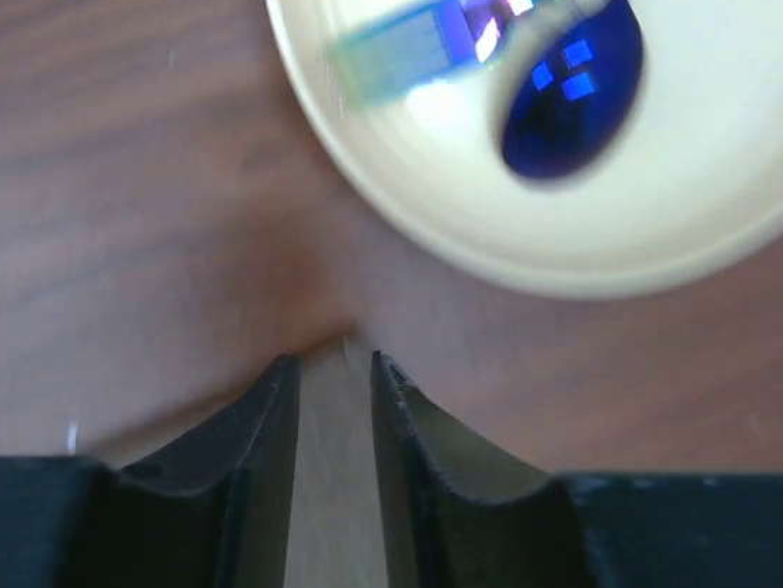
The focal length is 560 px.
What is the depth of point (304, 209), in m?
0.188
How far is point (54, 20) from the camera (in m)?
0.166
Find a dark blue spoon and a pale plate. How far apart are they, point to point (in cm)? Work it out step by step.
Dark blue spoon: pixel (572, 104), depth: about 17.7 cm
Pale plate: pixel (683, 197), depth: about 18.8 cm
Gap in the image plane: about 5.1 cm
Depth gap = 18.8 - 17.7 = 1.1 cm
Total distance = sqrt(gap in the image plane^2 + depth gap^2) = sqrt(5.1^2 + 1.1^2) = 5.2 cm
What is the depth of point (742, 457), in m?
0.234
